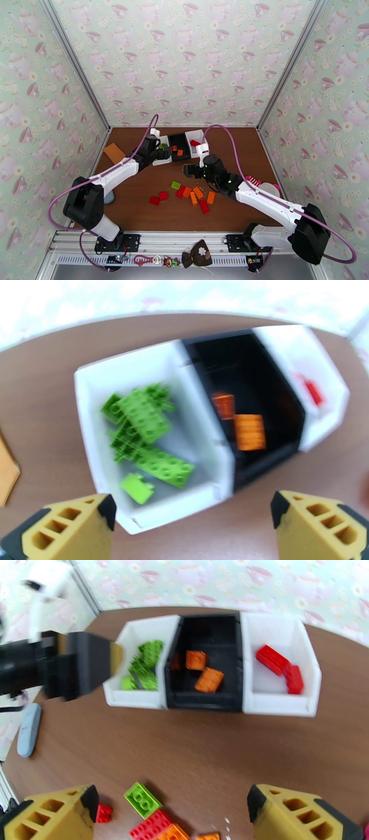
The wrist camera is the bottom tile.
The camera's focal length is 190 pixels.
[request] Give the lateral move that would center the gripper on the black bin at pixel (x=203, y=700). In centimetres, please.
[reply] right by 3.6
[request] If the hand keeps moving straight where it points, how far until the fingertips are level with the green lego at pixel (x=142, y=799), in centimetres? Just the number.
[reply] 10.0
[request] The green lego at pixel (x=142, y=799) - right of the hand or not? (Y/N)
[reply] N.
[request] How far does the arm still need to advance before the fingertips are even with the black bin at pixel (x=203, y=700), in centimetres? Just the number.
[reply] 20.2
